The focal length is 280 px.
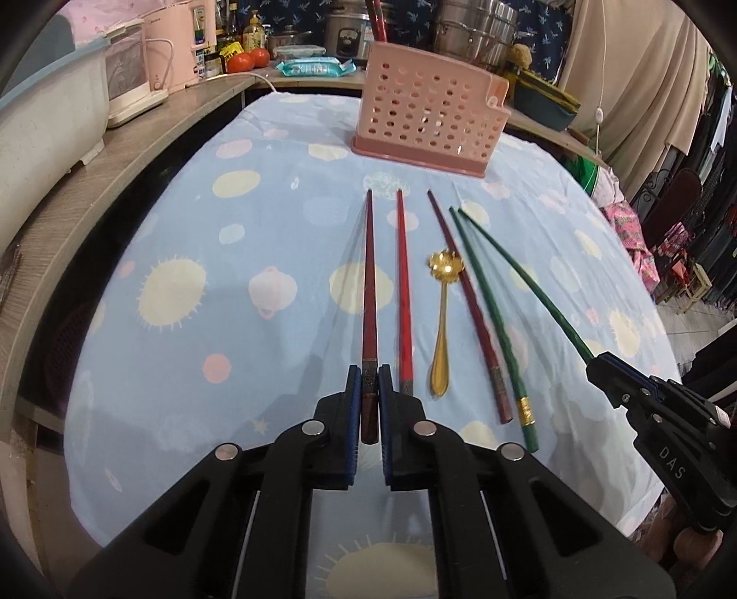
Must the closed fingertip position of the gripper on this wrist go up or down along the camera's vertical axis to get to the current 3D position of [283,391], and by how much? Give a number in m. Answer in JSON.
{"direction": "down", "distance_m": 0.019}

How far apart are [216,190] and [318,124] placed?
0.661ft

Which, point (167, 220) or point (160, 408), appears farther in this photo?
point (167, 220)

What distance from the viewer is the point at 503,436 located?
0.507 ft

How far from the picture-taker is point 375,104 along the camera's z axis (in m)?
0.266

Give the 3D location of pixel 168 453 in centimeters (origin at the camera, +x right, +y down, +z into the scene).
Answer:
(-11.9, 9.1, 11.7)

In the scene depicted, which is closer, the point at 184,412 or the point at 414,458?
the point at 414,458

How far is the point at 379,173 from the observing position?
0.972 feet

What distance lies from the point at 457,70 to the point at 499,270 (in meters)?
0.224

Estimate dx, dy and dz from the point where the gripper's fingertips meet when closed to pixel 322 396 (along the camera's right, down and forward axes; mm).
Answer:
(-27, 22, 26)

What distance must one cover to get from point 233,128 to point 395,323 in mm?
374

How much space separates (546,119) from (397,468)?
3.258 feet

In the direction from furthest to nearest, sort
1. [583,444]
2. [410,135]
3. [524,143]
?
1. [524,143]
2. [410,135]
3. [583,444]

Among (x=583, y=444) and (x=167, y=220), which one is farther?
(x=167, y=220)

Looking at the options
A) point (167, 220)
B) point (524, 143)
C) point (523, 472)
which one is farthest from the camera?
point (524, 143)

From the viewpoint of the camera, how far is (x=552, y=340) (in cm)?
20.3

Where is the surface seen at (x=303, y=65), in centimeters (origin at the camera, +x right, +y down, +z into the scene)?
(-16.5, -58.3, 51.6)

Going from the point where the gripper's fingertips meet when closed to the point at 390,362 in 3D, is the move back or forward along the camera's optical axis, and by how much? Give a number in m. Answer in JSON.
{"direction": "forward", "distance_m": 0.044}

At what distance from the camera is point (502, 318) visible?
0.208 meters

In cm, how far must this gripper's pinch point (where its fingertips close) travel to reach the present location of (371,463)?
5.6

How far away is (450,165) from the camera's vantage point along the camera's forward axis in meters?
0.329

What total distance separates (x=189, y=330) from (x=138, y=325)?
0.048 m

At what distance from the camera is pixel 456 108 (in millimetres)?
263

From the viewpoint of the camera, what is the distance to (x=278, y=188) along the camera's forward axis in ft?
0.838

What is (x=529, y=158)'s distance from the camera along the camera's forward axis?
455 mm

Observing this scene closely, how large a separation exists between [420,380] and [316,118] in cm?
40.7

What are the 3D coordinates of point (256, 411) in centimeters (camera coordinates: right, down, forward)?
(-6.5, 6.4, 14.4)
